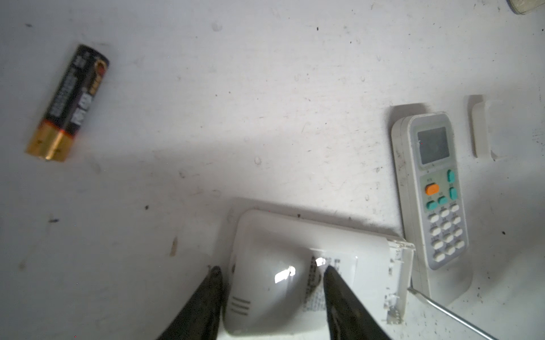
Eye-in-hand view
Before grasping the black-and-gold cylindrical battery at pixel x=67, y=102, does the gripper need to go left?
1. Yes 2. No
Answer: 1
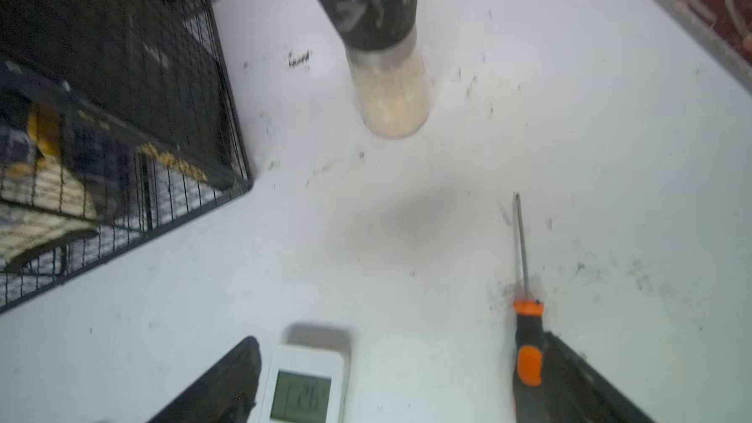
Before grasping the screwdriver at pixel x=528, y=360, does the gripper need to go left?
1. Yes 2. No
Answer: 2
